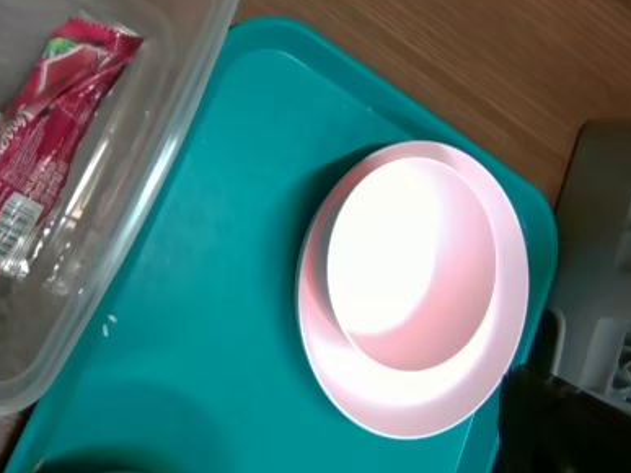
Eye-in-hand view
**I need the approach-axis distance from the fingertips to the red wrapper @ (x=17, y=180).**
That'd be 15.1 cm.

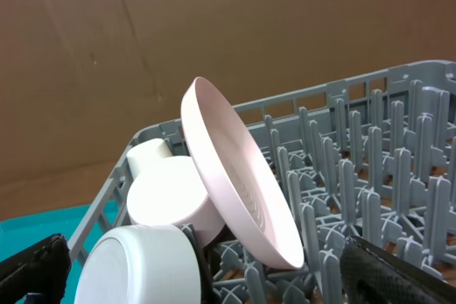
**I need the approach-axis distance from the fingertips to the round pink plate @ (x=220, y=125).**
That'd be 22.2 cm.

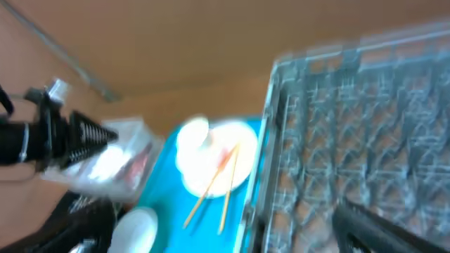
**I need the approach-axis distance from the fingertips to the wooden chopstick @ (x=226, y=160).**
That'd be 34.5 cm.

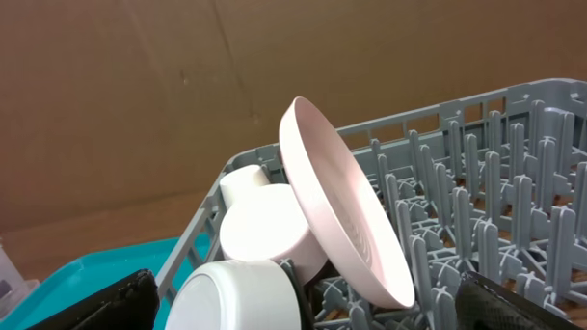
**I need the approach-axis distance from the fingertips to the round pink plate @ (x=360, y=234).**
That'd be 16.7 cm.

